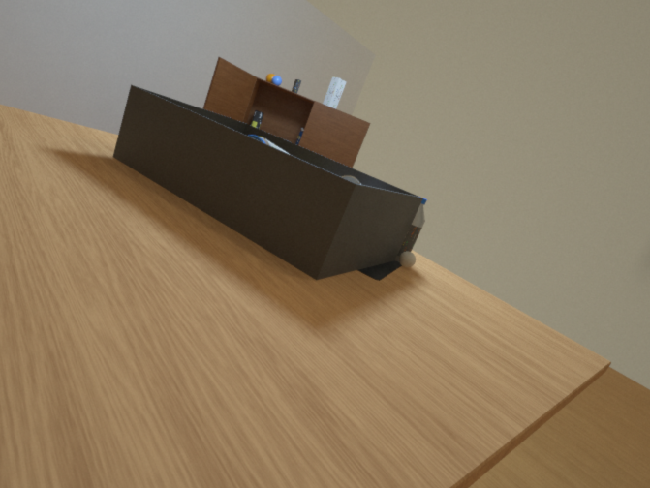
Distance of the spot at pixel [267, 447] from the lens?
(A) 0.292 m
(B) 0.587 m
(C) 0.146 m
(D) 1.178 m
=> A
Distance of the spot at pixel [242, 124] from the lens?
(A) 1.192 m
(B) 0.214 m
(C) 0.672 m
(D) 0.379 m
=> A
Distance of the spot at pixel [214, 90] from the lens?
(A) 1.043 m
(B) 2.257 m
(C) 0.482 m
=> B
